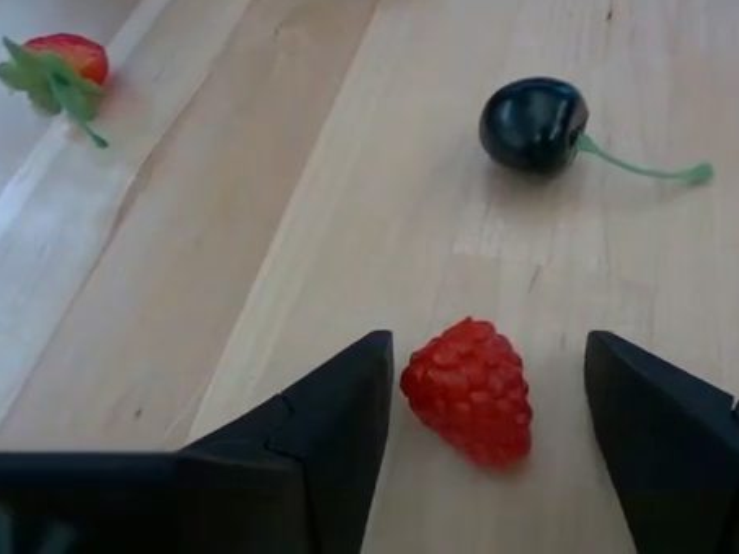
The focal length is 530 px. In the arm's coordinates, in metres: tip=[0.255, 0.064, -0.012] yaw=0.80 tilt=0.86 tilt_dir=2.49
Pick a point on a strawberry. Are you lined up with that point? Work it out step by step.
Strawberry: pixel (62, 61)
Spot straight below the gripper: (492, 358)
Error right in the picture ≈ -0.122 m
Error up in the picture ≈ 0.092 m
Picture right, in the arm's axes = (cos(yaw), sin(yaw)) = (cos(0.80), sin(0.80)) = (0.697, 0.717)
Picture up, in the arm's axes = (-sin(yaw), cos(yaw)) = (-0.717, 0.697)
Move = error right × picture right + error up × picture up = -0.122 × (0.697, 0.717) + 0.092 × (-0.717, 0.697) = (-0.151, -0.023) m
Goal = tip + move = (0.255, 0.064) + (-0.151, -0.023) = (0.104, 0.041) m
Distance to move = √((-0.151)² + (-0.023)²) = 0.153 m
Lined up (within 0.02 m)? 0.153 ≥ 0.02, so no
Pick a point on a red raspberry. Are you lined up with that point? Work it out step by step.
Red raspberry: pixel (472, 390)
Spot straight below the gripper: (492, 358)
Error right in the picture ≈ -0.003 m
Error up in the picture ≈ -0.010 m
Picture right, in the arm's axes = (cos(yaw), sin(yaw)) = (cos(0.80), sin(0.80)) = (0.697, 0.717)
Picture up, in the arm's axes = (-sin(yaw), cos(yaw)) = (-0.717, 0.697)
Move = error right × picture right + error up × picture up = -0.003 × (0.697, 0.717) + (-0.010) × (-0.717, 0.697) = (0.005, -0.009) m
Goal = tip + move = (0.255, 0.064) + (0.005, -0.009) = (0.260, 0.055) m
Distance to move = √(0.005² + (-0.009)²) = 0.010 m
Lined up (within 0.02 m)? 0.010 < 0.02, so yes
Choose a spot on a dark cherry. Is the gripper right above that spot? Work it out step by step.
Dark cherry: pixel (534, 126)
Spot straight below the gripper: (492, 358)
Error right in the picture ≈ 0.013 m
Error up in the picture ≈ 0.048 m
Picture right, in the arm's axes = (cos(yaw), sin(yaw)) = (cos(0.80), sin(0.80)) = (0.697, 0.717)
Picture up, in the arm's axes = (-sin(yaw), cos(yaw)) = (-0.717, 0.697)
Move = error right × picture right + error up × picture up = 0.013 × (0.697, 0.717) + 0.048 × (-0.717, 0.697) = (-0.025, 0.043) m
Goal = tip + move = (0.255, 0.064) + (-0.025, 0.043) = (0.230, 0.107) m
Distance to move = √((-0.025)² + 0.043²) = 0.050 m
Lined up (within 0.02 m)? 0.050 ≥ 0.02, so no
